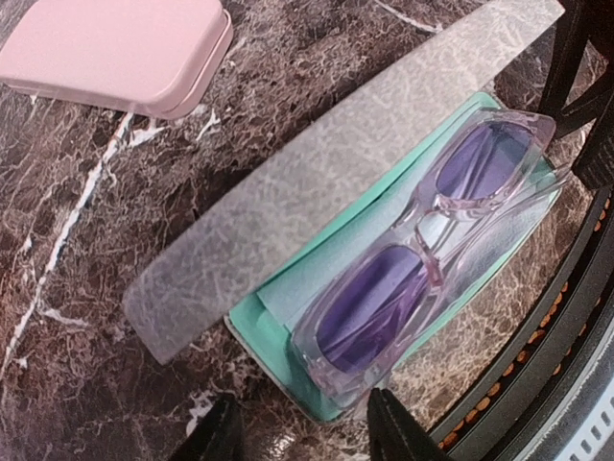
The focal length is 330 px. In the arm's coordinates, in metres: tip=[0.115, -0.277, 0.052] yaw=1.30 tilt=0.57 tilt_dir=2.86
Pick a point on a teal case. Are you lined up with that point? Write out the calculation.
Teal case: pixel (265, 338)
Where the gripper would land: (306, 376)
Offset right in the picture ≈ -0.016 m
Offset up in the picture ≈ 0.016 m
Picture right, in the arm's axes = (cos(yaw), sin(yaw)) = (cos(1.30), sin(1.30)) = (0.267, 0.964)
Picture up, in the arm's axes = (-sin(yaw), cos(yaw)) = (-0.964, 0.267)
Move = offset right * picture right + offset up * picture up = -0.016 * (0.267, 0.964) + 0.016 * (-0.964, 0.267) = (-0.020, -0.011) m
Goal = tip + move = (0.115, -0.277) + (-0.020, -0.011) = (0.095, -0.288) m
Distance to move = sqrt((-0.020)^2 + (-0.011)^2) = 0.023 m
Lined up (within 0.02 m)? 0.023 >= 0.02, so no
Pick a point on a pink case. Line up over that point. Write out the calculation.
Pink case: pixel (139, 57)
Where the gripper would land: (306, 376)
Offset right in the picture ≈ -0.073 m
Offset up in the picture ≈ 0.141 m
Picture right, in the arm's axes = (cos(yaw), sin(yaw)) = (cos(1.30), sin(1.30)) = (0.267, 0.964)
Picture up, in the arm's axes = (-sin(yaw), cos(yaw)) = (-0.964, 0.267)
Move = offset right * picture right + offset up * picture up = -0.073 * (0.267, 0.964) + 0.141 * (-0.964, 0.267) = (-0.155, -0.033) m
Goal = tip + move = (0.115, -0.277) + (-0.155, -0.033) = (-0.040, -0.310) m
Distance to move = sqrt((-0.155)^2 + (-0.033)^2) = 0.158 m
Lined up already (within 0.02 m)? 0.158 >= 0.02, so no
